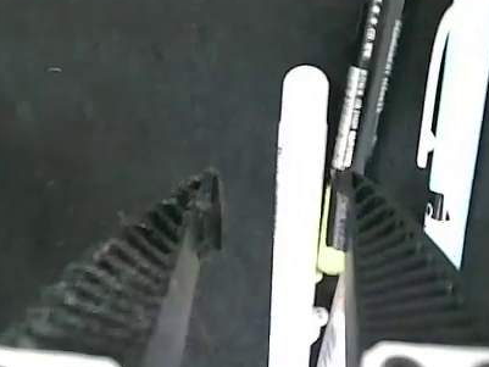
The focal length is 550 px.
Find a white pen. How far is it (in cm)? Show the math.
Position in the image: (465, 40)
Endpoints: (426, 97), (483, 106)
Span in the image = sqrt((483 - 426)^2 + (106 - 97)^2) = 58 px
Actual span: about 1.5 cm
Distance from the camera = focal length * actual span / span in the image = 550 * 1.5 / 58 = 14.2 cm
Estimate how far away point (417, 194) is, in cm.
15.8
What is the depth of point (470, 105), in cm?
14.4
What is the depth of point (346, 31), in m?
0.145
